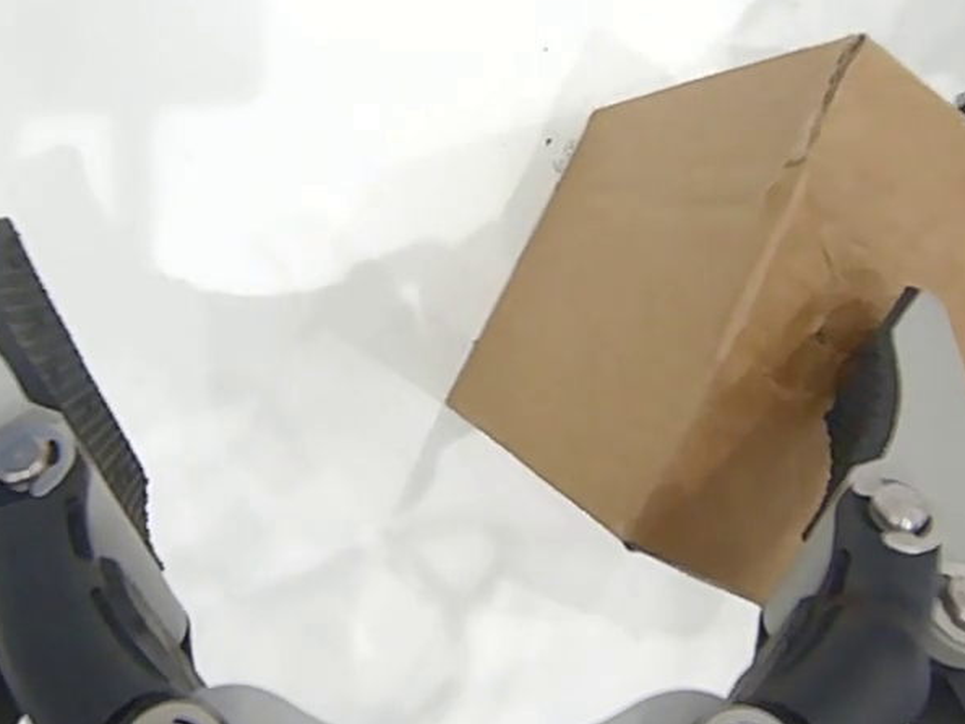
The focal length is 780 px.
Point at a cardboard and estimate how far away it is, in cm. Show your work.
Location: (732, 231)
Opposite edges: (700, 576), (945, 102)
Apparent span = √((945 - 700)² + (576 - 102)²) = 534 px
True span ≈ 8.2 cm
Distance = focal length · true span / apparent span = 780 · 8.2 / 534 = 12.0 cm
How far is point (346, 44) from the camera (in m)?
0.168
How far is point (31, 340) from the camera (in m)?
0.089
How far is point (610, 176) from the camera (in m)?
0.163
